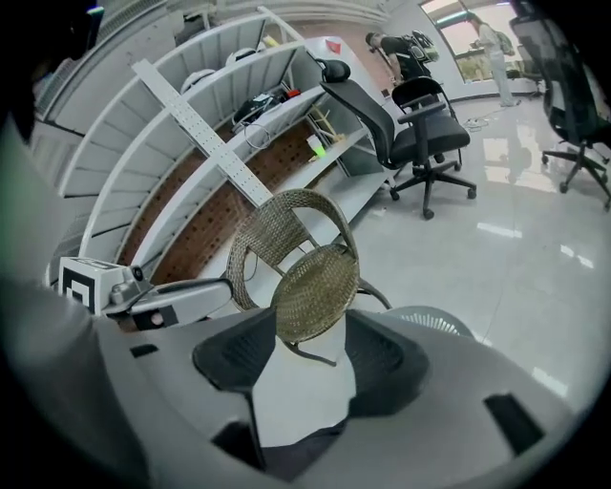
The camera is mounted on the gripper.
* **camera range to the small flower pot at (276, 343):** small flower pot not visible
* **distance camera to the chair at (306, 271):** 24.0 inches
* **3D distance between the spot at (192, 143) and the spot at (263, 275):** 52.9 inches
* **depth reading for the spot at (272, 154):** 50.6 inches
